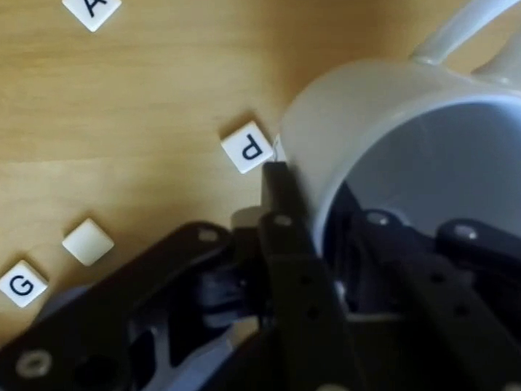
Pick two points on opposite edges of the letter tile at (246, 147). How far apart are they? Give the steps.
Physical span ≈ 2.0 cm
Opposite edges: (229, 158), (265, 136)
Span in the image = √((265 - 229)² + (158 - 136)²) = 42 px
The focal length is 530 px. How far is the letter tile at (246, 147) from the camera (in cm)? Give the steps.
Depth = focal length × physical span / span in the image = 530 × 2.0 / 42 = 25.2 cm
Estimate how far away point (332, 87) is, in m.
0.18
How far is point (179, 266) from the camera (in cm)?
10.8
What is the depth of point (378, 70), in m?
0.17
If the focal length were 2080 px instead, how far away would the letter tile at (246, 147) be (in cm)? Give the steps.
Depth = focal length × physical span / span in the image = 2080 × 2.0 / 42 = 99.0 cm
